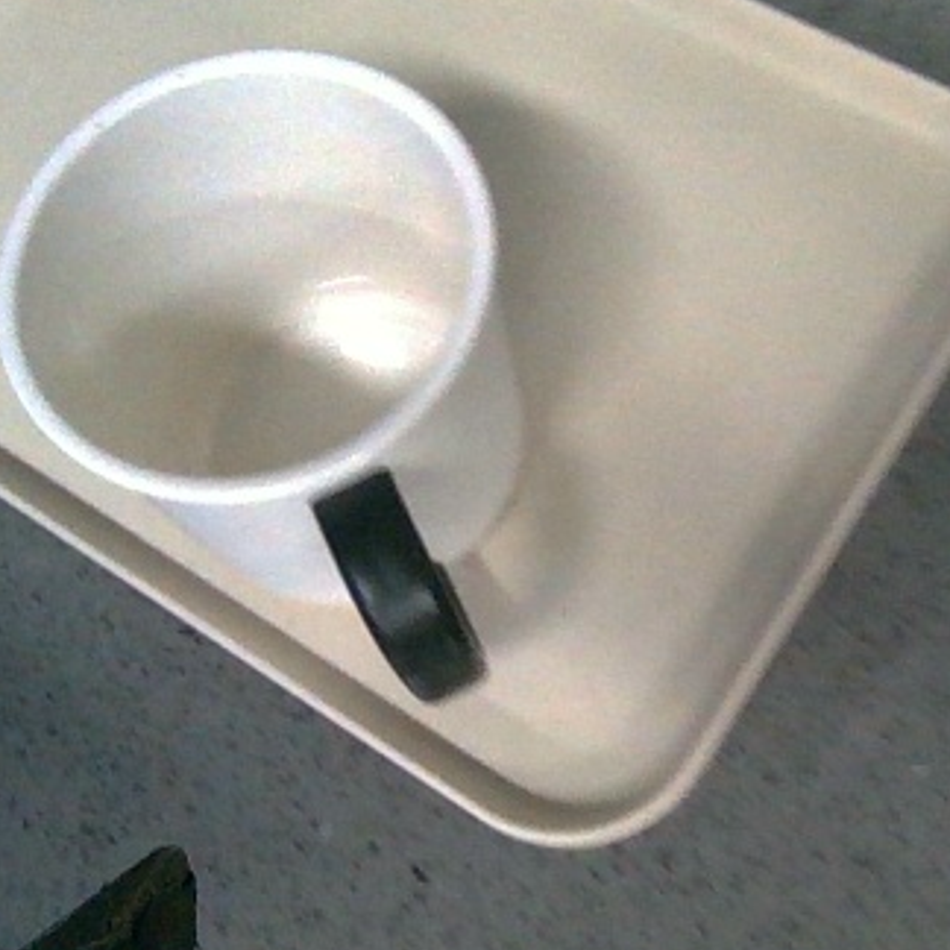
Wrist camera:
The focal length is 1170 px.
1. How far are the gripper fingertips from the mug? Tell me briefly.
Right now, the mug is 238 mm from the gripper tips.
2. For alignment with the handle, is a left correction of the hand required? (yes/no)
Yes
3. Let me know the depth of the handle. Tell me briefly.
From the lens, the handle is about 211 mm away.
